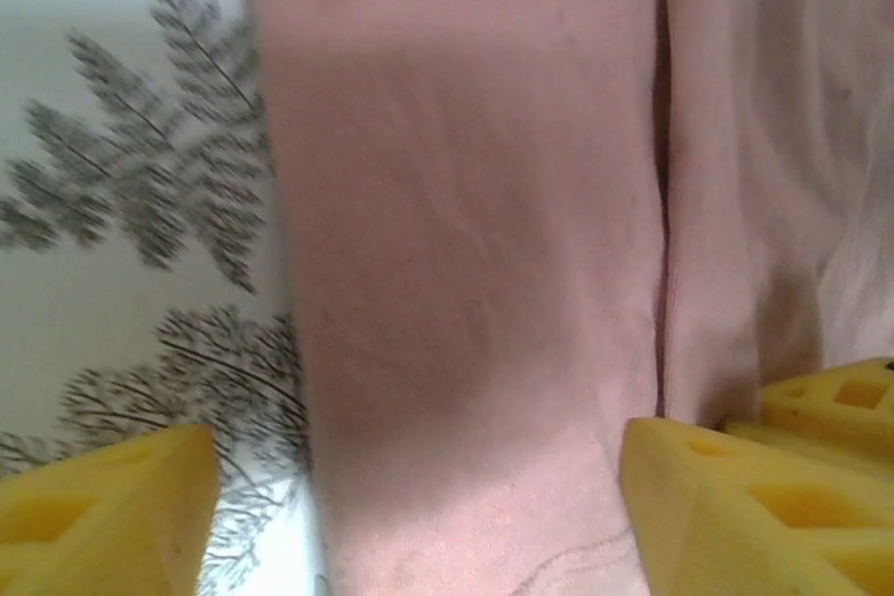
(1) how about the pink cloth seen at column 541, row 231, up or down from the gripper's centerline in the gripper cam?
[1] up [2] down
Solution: 1
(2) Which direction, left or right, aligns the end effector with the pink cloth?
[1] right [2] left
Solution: 1
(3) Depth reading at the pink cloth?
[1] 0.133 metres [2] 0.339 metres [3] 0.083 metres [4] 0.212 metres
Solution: 1
